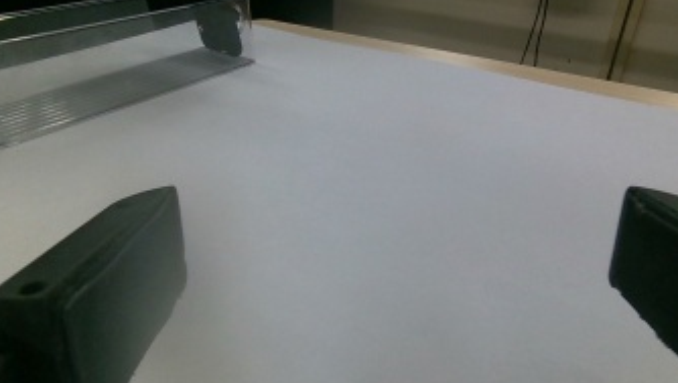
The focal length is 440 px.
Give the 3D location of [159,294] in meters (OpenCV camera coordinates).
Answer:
(-0.032, 0.019, 0.082)

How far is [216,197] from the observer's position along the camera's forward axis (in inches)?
10.79

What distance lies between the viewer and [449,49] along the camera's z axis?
161.6 centimetres

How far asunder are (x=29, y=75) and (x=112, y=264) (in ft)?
1.107

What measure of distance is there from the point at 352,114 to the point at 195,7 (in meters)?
0.182

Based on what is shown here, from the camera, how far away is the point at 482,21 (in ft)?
4.915

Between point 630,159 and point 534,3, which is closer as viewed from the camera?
point 630,159

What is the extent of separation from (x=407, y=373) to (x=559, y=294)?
0.082 meters

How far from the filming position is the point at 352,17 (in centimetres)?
179.6

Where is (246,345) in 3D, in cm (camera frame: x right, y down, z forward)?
(-3.8, 6.3, 18.6)

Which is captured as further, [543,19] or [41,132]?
[543,19]

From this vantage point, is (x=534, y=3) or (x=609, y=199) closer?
(x=609, y=199)

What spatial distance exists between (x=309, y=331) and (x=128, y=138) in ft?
0.771

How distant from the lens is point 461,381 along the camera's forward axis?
16.6cm

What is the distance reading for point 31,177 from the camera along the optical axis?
0.301 meters

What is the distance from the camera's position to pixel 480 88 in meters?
0.397

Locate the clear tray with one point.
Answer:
(80, 59)

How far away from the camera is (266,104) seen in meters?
0.388
